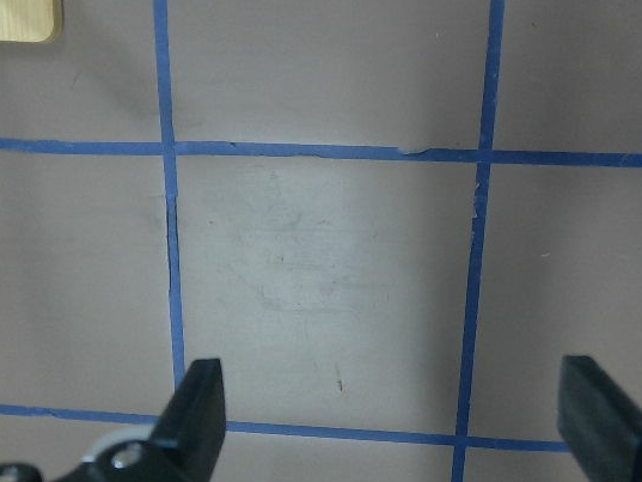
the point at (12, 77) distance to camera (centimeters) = 43.6
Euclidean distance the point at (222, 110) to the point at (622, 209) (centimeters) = 30.6
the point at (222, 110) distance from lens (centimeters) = 42.2
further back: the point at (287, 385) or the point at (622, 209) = point at (287, 385)
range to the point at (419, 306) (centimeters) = 44.0
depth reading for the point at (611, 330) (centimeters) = 42.5
